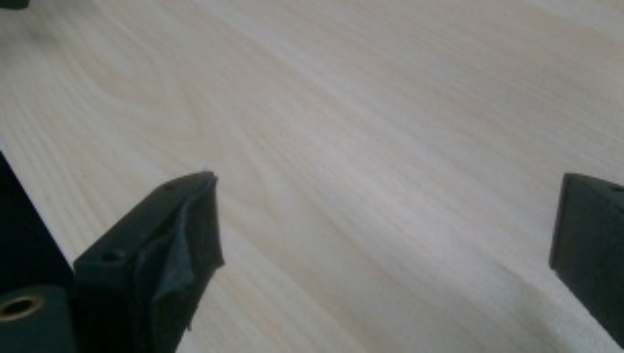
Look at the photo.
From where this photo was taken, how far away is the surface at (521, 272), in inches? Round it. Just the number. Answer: 5
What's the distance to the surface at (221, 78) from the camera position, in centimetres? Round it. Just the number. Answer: 19
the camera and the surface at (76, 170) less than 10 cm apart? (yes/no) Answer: no
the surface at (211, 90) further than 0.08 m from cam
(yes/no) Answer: yes
